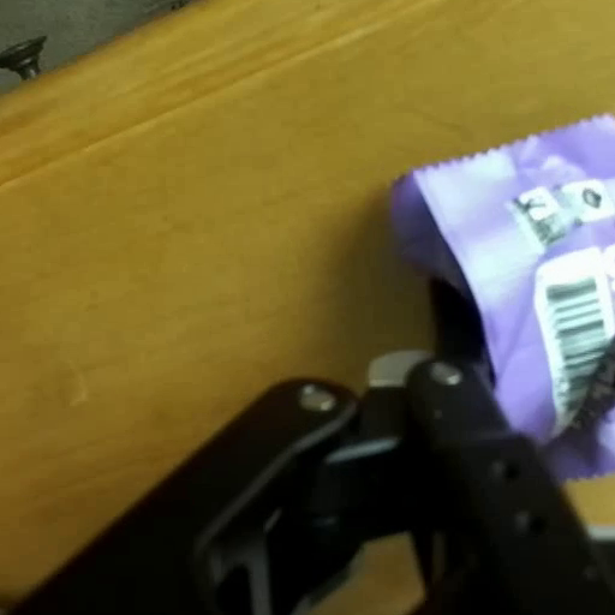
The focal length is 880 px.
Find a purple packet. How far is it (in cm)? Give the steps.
Pixel: (514, 216)
Endpoints: (504, 145), (587, 476)
Size in pixels = sqrt((587 - 504)^2 + (476 - 145)^2) = 341 px
Physical size: about 6.0 cm
Distance = focal length * physical size / size in pixels = 880 * 6.0 / 341 = 15.5 cm
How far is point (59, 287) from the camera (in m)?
0.178
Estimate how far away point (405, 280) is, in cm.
17.4
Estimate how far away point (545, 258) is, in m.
0.139
